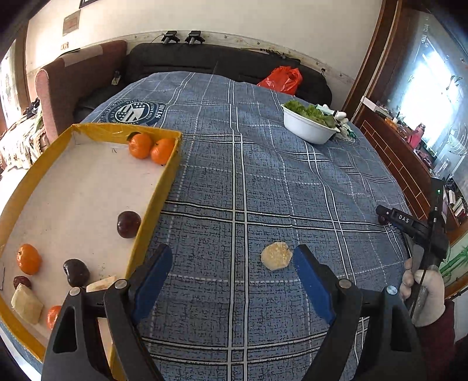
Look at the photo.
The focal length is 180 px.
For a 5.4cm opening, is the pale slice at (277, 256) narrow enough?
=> yes
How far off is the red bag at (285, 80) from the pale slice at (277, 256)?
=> approximately 111.3cm
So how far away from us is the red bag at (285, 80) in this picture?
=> approximately 91.4cm
